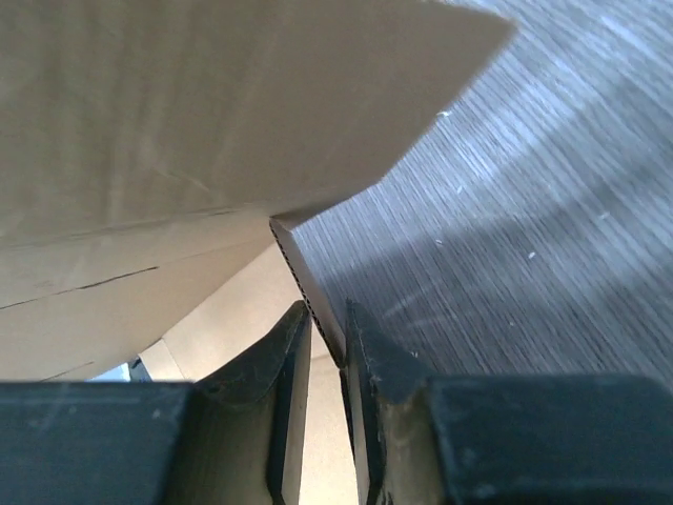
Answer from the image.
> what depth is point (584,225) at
14.3 cm
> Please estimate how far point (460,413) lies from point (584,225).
13.8 cm
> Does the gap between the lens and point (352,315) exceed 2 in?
yep
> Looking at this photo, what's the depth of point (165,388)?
3.5 cm
